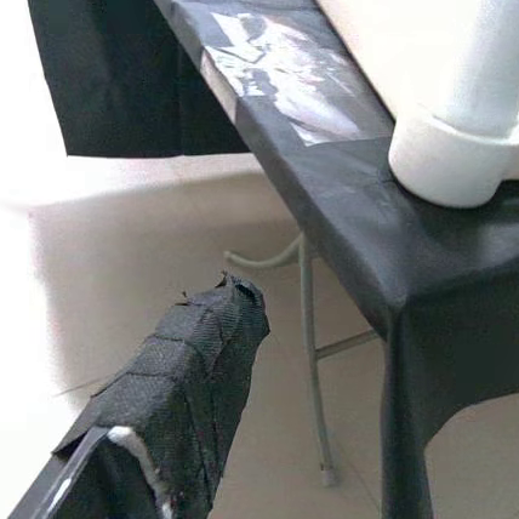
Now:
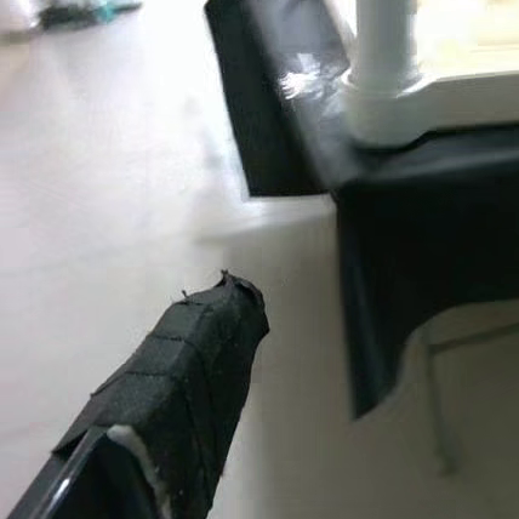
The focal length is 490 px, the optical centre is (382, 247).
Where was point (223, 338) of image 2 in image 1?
on the gripper
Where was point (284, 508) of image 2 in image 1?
hidden
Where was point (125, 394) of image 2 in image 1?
on the gripper
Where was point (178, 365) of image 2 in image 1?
on the gripper
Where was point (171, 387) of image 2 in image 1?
on the gripper
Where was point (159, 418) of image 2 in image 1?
on the gripper
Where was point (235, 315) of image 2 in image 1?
on the gripper
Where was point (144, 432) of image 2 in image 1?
on the gripper
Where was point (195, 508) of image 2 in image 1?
on the gripper
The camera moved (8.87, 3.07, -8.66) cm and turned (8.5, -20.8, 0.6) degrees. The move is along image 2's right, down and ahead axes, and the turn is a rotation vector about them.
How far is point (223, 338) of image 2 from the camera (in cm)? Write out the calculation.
In image 1: it moves with the camera, so can't triangulate
Estimated depth ≈ 7.9 cm
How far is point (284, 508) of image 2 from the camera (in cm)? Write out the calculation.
In image 1: hidden, so can't triangulate
Estimated depth ≈ 81.3 cm
